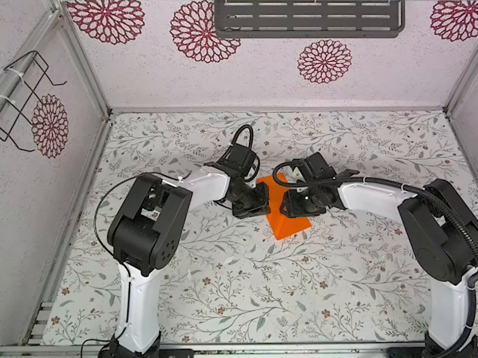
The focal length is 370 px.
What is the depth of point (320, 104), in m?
1.271
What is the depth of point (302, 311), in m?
0.832
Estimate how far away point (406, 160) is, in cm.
111.3
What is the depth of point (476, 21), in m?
1.040
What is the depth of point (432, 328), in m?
0.657
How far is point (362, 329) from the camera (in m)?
0.809
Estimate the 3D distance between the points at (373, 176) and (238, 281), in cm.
49.2
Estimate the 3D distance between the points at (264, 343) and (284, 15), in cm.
78.8
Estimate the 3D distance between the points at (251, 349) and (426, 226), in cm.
48.7
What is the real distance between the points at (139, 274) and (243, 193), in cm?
34.5
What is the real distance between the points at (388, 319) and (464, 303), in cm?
27.5
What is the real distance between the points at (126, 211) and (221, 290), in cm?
40.0
